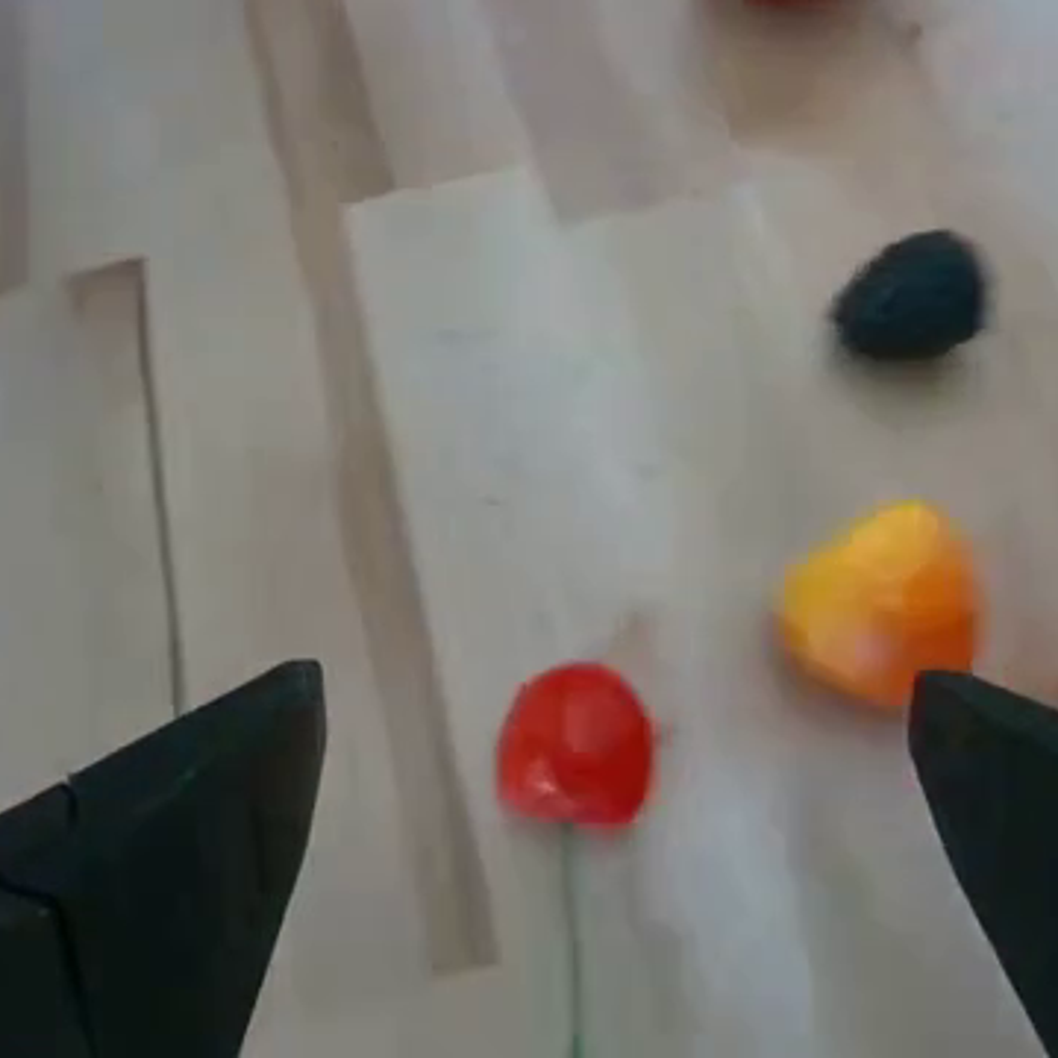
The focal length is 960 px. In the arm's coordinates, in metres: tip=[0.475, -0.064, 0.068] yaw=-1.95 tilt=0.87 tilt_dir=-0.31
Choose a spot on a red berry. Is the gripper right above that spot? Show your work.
Red berry: pixel (574, 745)
Where the gripper would land: (624, 777)
Error right in the picture ≈ -0.007 m
Error up in the picture ≈ 0.005 m
Picture right, in the arm's axes = (cos(yaw), sin(yaw)) = (cos(-1.95), sin(-1.95)) = (-0.370, -0.929)
Picture up, in the arm's axes = (-sin(yaw), cos(yaw)) = (0.929, -0.370)
Move = error right × picture right + error up × picture up = -0.007 × (-0.370, -0.929) + 0.005 × (0.929, -0.370) = (0.007, 0.005) m
New position = tip + move = (0.475, -0.064) + (0.007, 0.005) = (0.482, -0.059) m
Distance to move = √(0.007² + 0.005²) = 0.009 m
Lined up (within 0.02 m)? 0.009 < 0.02, so yes
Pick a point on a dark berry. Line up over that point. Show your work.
Dark berry: pixel (912, 301)
Where the gripper would land: (624, 777)
Error right in the picture ≈ 0.055 m
Error up in the picture ≈ 0.081 m
Picture right, in the arm's axes = (cos(yaw), sin(yaw)) = (cos(-1.95), sin(-1.95)) = (-0.370, -0.929)
Picture up, in the arm's axes = (-sin(yaw), cos(yaw)) = (0.929, -0.370)
Move = error right × picture right + error up × picture up = 0.055 × (-0.370, -0.929) + 0.081 × (0.929, -0.370) = (0.055, -0.081) m
New position = tip + move = (0.475, -0.064) + (0.055, -0.081) = (0.530, -0.145) m
Distance to move = √(0.055² + (-0.081)²) = 0.098 m
Lined up before the move (within 0.02 m)? 0.098 ≥ 0.02, so no
